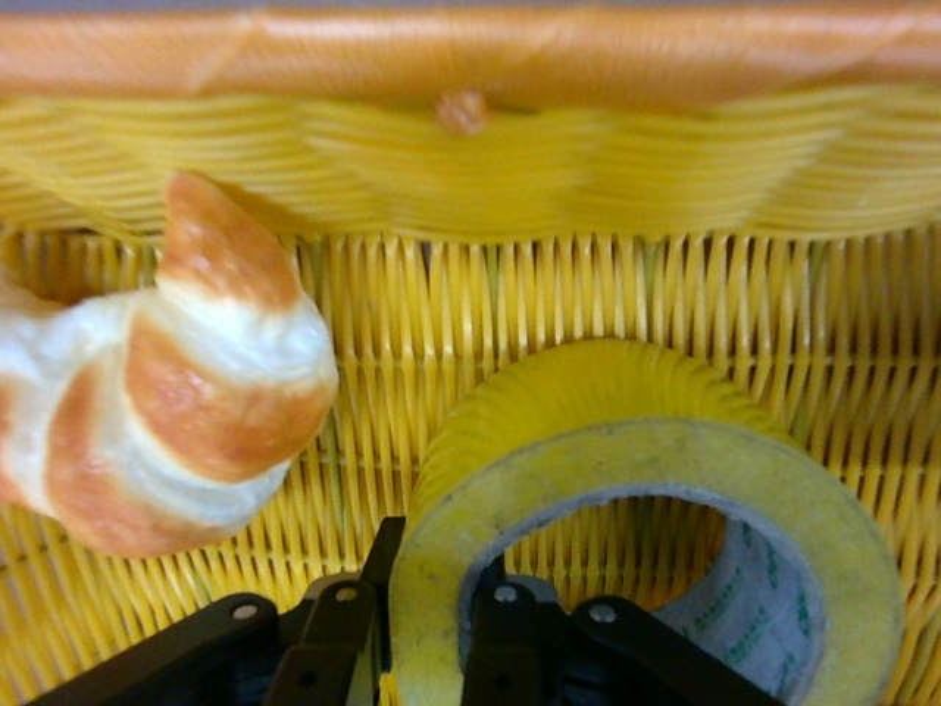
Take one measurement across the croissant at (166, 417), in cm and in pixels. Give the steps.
Actual size ≈ 6.3 cm
Endpoints: (95, 297), (234, 531)
Size in pixels = √((234 - 95)² + (531 - 297)²) = 272 px
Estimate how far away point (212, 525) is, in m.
0.130
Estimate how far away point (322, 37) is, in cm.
8.1
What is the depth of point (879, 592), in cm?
11.8
